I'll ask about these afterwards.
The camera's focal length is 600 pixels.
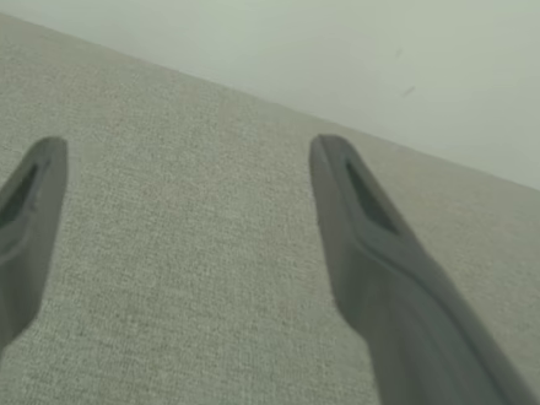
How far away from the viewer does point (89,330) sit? 241mm
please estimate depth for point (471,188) 503mm
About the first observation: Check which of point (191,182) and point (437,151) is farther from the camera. Point (437,151)
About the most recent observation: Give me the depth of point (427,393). 74mm
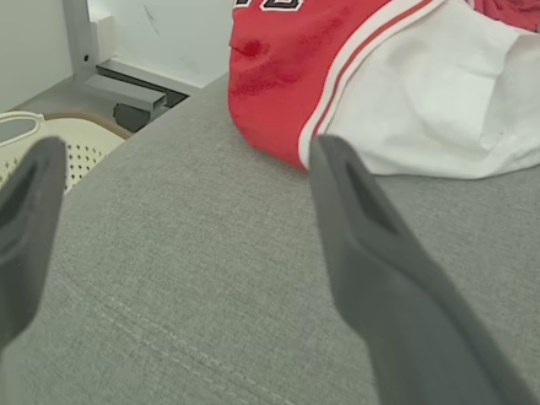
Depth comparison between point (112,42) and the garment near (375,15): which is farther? Point (112,42)
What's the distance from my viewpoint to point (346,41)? 347mm
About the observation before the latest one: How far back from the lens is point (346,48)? 644mm
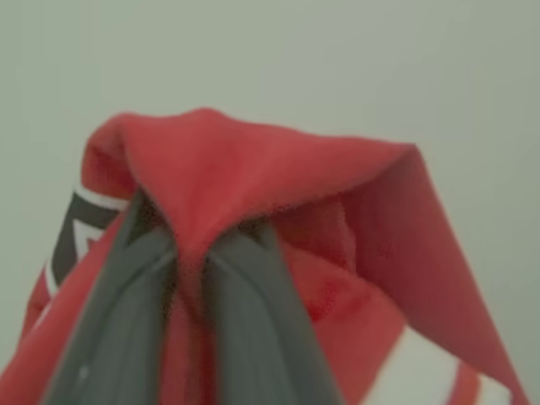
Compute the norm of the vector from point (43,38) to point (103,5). 47mm
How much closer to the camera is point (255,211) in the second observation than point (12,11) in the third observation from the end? 254mm
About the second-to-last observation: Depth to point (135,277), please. 312mm
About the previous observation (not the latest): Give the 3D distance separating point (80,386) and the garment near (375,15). 262mm
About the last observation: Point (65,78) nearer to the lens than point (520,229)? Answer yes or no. Yes
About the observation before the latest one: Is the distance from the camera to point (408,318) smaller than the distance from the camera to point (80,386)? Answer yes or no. Yes
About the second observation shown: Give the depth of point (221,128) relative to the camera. 401mm
